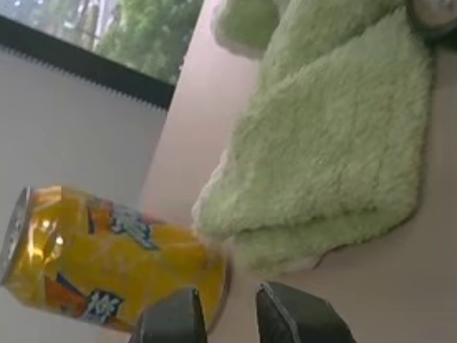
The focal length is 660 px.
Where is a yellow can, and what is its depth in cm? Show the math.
Pixel: (88, 259)
Opposite edges: (7, 233), (223, 300)
Apparent span = √((223 - 7)² + (300 - 233)²) = 226 px
Real span ≈ 10.2 cm
Depth = focal length · real span / apparent span = 660 · 10.2 / 226 = 29.8 cm
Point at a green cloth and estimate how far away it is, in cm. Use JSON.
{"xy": [317, 176], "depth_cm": 23.0}
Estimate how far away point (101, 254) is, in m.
0.283
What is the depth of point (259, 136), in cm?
24.9
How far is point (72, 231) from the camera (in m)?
0.280
